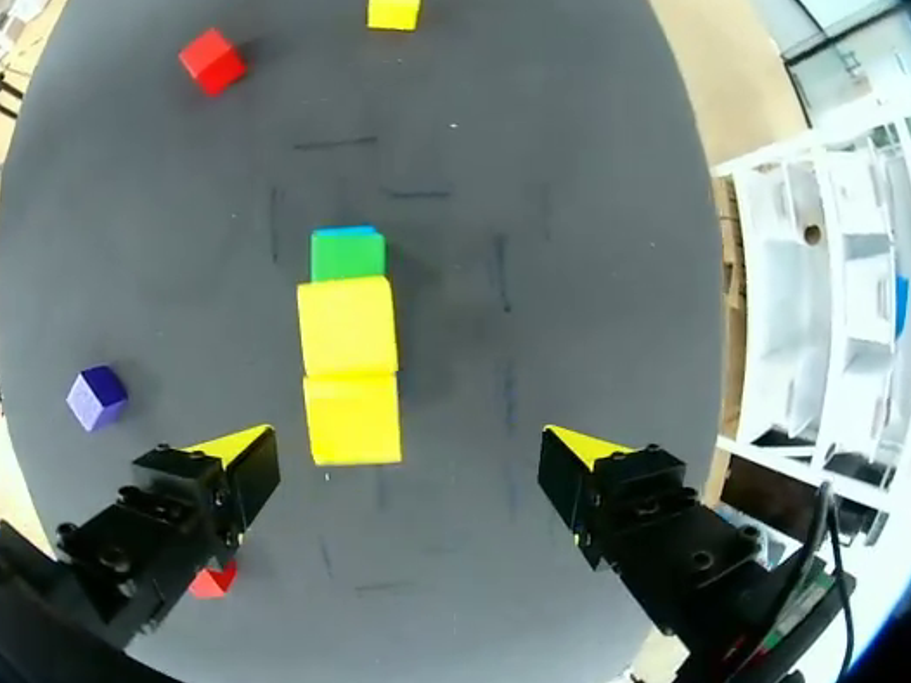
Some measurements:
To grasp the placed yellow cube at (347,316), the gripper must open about 1 in.
